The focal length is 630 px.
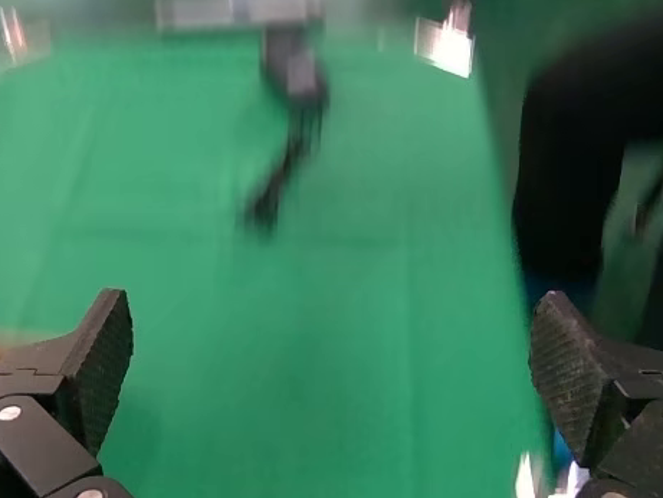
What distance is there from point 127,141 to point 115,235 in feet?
0.39

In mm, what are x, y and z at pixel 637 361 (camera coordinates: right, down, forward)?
(61, 23, 127)

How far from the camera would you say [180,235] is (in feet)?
1.86

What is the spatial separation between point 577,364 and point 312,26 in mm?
681

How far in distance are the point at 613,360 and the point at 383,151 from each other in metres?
0.52

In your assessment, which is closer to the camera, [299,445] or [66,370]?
[66,370]

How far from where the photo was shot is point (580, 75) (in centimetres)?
83.3

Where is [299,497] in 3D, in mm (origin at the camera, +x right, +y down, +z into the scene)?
(-23, 176, 436)

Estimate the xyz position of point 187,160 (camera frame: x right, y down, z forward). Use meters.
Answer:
(-0.144, -0.088, 0.620)

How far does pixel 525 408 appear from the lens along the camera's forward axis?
19.00 inches

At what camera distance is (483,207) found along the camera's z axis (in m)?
0.59

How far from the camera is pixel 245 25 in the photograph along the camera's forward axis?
0.74 metres

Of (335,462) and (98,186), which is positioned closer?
(335,462)

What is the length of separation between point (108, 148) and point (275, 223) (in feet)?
0.65

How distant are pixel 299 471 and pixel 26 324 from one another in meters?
0.26

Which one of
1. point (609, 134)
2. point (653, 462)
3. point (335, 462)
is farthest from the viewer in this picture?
point (609, 134)

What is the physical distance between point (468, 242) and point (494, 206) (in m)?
0.05

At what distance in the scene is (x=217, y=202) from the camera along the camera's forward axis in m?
0.59

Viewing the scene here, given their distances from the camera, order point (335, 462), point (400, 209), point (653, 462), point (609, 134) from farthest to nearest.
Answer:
point (609, 134) > point (400, 209) > point (335, 462) > point (653, 462)

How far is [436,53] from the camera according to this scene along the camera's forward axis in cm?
72.3

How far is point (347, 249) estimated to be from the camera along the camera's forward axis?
562 mm

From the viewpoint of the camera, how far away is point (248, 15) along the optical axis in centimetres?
75.4

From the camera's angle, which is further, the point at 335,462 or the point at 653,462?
the point at 335,462
